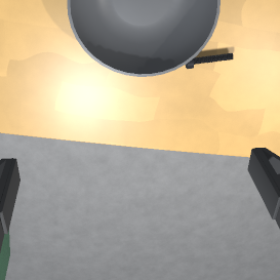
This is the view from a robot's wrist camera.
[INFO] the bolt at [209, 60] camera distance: 43 centimetres
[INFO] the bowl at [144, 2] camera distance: 39 centimetres
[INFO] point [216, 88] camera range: 46 centimetres
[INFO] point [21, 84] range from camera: 43 centimetres
